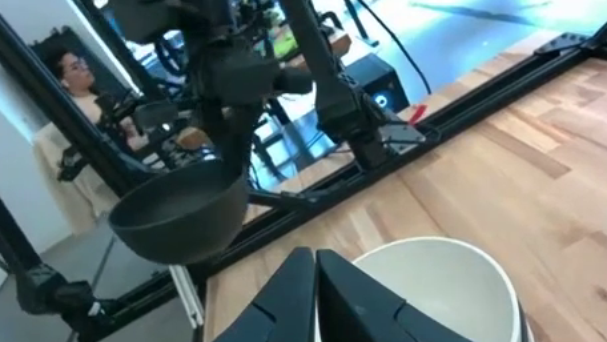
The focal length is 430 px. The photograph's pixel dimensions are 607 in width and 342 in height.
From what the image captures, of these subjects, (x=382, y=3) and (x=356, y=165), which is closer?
(x=356, y=165)

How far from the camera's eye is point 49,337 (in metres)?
2.99

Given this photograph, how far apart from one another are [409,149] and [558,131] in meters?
0.21

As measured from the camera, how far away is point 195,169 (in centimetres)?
50.2

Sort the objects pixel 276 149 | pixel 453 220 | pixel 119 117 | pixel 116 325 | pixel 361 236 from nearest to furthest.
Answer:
pixel 453 220 → pixel 361 236 → pixel 116 325 → pixel 119 117 → pixel 276 149

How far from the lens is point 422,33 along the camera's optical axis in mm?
3934

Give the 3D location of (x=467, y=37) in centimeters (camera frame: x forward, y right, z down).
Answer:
(333.6, 122.6, -99.3)

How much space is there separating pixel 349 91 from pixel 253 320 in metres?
0.61

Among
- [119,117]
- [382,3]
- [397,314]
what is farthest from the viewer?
[382,3]

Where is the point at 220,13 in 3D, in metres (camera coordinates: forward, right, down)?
(0.412, -0.079, -0.148)

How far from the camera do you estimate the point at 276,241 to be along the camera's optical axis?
0.74 m

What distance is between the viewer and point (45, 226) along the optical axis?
403.6cm

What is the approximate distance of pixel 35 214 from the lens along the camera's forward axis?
3970 mm

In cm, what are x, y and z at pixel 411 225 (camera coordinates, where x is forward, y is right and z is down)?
(59.8, 14.8, 7.5)

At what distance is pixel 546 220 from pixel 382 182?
0.897 feet

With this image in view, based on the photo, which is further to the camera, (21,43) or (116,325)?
(116,325)

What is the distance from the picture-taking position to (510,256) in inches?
18.69

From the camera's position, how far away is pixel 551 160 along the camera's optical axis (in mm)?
563

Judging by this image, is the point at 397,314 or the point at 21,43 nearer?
the point at 397,314

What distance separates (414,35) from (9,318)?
445.5 cm

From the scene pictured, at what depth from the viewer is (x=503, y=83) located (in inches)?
29.58

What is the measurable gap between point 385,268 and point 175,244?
187mm

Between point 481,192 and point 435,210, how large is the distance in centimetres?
6.2
